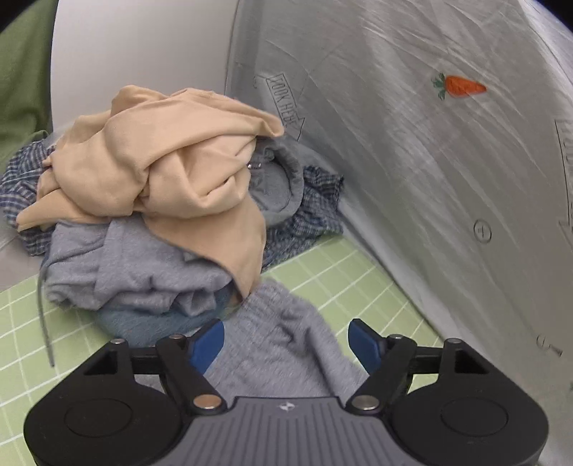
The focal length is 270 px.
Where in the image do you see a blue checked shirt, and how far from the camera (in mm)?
(304, 215), 398 mm

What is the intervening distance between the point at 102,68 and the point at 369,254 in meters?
0.58

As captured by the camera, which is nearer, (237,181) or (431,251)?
(237,181)

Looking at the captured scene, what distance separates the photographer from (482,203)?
254 mm

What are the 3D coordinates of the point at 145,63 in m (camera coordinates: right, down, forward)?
(-0.263, -0.378, 0.351)

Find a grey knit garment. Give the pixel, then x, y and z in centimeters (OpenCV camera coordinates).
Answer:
(282, 340), at (-0.1, 8.3, 28.2)

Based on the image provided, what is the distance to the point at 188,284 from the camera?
0.745 feet

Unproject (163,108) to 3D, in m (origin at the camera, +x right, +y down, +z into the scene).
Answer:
(-0.118, -0.152, 0.212)

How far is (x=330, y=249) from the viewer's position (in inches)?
15.98

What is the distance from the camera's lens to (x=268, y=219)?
1.067ft

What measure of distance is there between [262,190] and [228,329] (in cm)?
17.9

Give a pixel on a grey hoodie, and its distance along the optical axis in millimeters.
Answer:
[125, 272], 206 millimeters

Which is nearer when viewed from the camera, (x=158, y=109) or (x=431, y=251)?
(x=158, y=109)

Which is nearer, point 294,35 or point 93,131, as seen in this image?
point 93,131

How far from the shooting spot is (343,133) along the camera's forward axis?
0.39 m

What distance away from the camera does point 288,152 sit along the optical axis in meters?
0.36

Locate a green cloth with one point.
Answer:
(17, 89)

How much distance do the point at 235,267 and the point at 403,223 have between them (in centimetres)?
25.3

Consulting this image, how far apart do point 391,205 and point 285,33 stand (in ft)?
1.22

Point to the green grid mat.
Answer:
(22,323)

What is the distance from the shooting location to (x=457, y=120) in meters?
0.24

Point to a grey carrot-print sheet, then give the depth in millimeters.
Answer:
(447, 161), 271 millimeters

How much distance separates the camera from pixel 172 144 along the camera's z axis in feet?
0.69
